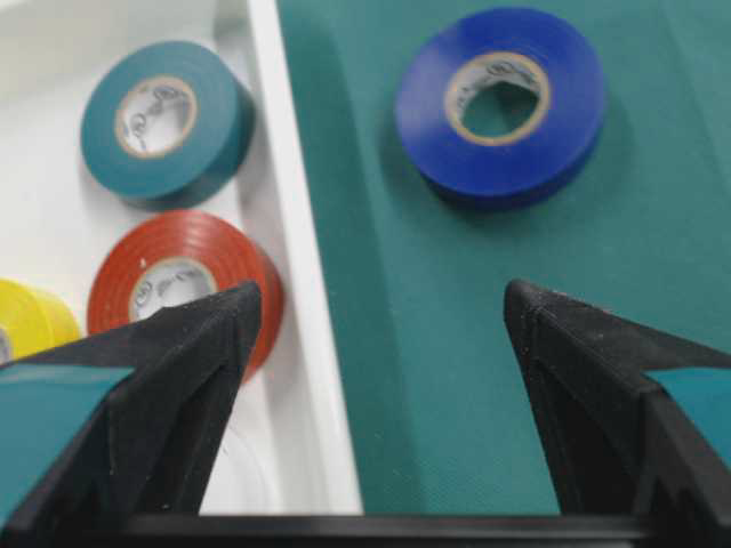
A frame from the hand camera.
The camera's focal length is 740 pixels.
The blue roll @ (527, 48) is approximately 7.4 cm in width.
